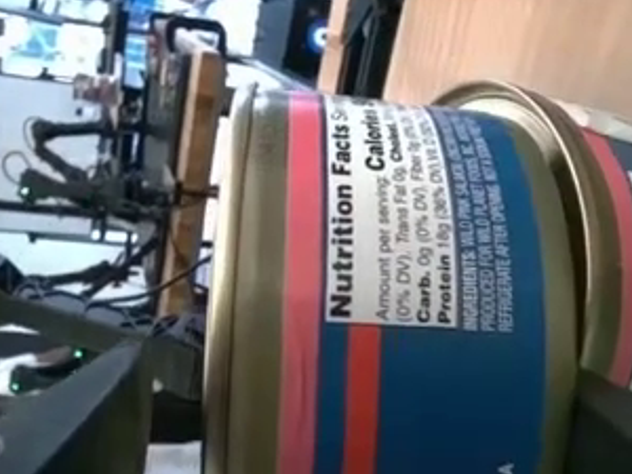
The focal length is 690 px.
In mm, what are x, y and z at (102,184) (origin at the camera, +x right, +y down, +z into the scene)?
(-570, -140, 1801)

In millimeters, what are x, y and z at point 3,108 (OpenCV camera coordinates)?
(-1629, -669, 3488)

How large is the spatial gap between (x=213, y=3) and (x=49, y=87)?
103.4 cm

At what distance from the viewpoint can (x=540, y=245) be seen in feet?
0.31

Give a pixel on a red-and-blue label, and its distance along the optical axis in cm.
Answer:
(382, 325), 8.6 cm

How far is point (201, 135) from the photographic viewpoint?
161.4 centimetres

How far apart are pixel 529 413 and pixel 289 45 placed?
213.9cm

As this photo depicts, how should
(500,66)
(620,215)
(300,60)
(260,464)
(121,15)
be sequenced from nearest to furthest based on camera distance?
(260,464) → (620,215) → (500,66) → (300,60) → (121,15)

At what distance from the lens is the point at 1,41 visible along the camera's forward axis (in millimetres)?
3552

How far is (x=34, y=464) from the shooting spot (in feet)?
0.21

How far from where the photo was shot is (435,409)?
0.279ft

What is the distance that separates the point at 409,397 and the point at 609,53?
12.2 cm

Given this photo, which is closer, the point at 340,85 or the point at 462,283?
the point at 462,283

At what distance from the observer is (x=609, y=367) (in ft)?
0.36

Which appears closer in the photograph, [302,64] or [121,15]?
[302,64]

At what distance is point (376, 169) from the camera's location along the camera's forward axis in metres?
0.09

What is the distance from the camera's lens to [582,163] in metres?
0.12
